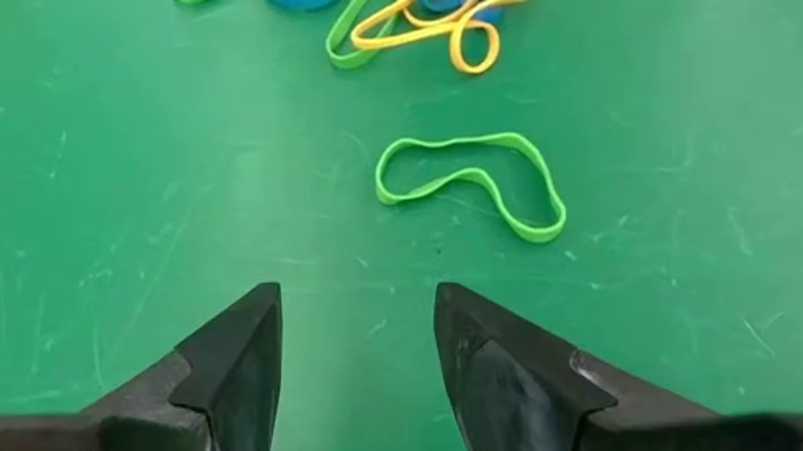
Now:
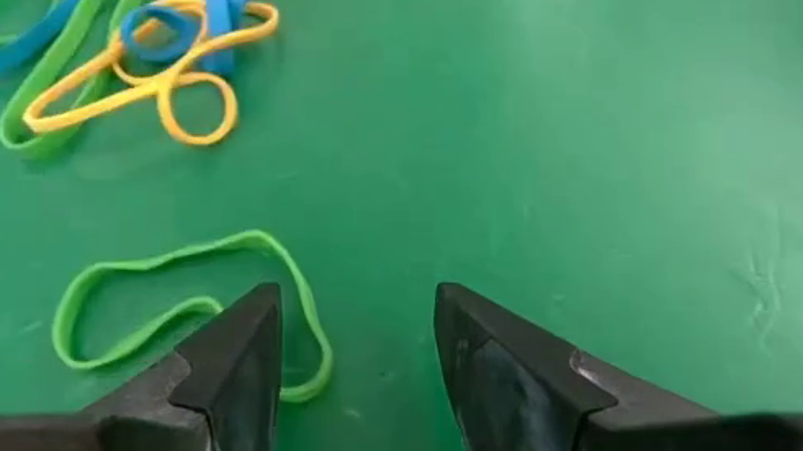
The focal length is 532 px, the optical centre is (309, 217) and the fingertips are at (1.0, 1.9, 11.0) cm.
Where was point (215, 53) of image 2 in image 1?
[488, 8]
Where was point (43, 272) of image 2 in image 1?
[357, 140]
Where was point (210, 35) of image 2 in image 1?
out of view
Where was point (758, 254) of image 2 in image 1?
out of view
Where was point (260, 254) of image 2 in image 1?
[509, 150]
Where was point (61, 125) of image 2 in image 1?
[375, 46]
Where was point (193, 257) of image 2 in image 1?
[467, 144]
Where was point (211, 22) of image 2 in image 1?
out of view
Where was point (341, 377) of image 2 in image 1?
[565, 231]
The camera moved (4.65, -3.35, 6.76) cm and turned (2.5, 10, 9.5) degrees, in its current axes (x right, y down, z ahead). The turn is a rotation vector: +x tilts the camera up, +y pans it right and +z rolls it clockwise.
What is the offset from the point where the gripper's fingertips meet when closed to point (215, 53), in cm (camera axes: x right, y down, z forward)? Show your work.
Same point in image 1: (488, 8)
Lens distortion: small
Corrected for the turn = (488, 8) rotated by (-2.5, -10, -9.5) degrees = (355, 24)
Shift in x = 355 − 215 = 140 px
Pixels from centre = 355 − 309 = 46 px
Depth = (focal length × move right − pixels from centre × move ahead) ÷ shift = (532 × 4.65 − 46 × 6.76) ÷ 140 = (2473.8 − 310.96) ÷ 140 = 2162.84 ÷ 140 = 15.4 cm
Right of the camera = (x − centre x) × depth ÷ focal length = (215 − 309) × 15.4 ÷ 532 = -2.7 cm
Down from the camera = (y − centre y) × depth ÷ focal length = (53 − 217) × 15.4 ÷ 532 = -4.7 cm
Offset = (right, down, depth) − fingertips = (-2.7, -4.7, 15.4) − (1.0, 1.9, 11.0) = (-3.7, -6.6, 4.4) cm
Between the fingers? no
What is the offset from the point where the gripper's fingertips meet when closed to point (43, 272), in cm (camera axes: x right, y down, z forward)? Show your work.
Same point in image 1: (357, 140)
Lens distortion: small
Corrected for the turn = (357, 140) rotated by (-2.5, -10, -9.5) degrees = (253, 164)
Shift in x = 253 − 43 = 210 px
Pixels from centre = 253 − 309 = -56 px
Depth = (focal length × move right − pixels from centre × move ahead) ÷ shift = (532 × 4.65 − (-56) × 6.76) ÷ 210 = (2473.8 − (-378.56)) ÷ 210 = 2852.36 ÷ 210 = 13.6 cm
Right of the camera = (x − centre x) × depth ÷ focal length = (43 − 309) × 13.6 ÷ 532 = -6.8 cm
Down from the camera = (y − centre y) × depth ÷ focal length = (272 − 217) × 13.6 ÷ 532 = 1.4 cm
Offset = (right, down, depth) − fingertips = (-6.8, 1.4, 13.6) − (1.0, 1.9, 11.0) = (-7.8, -0.5, 2.6) cm
Between the fingers? no
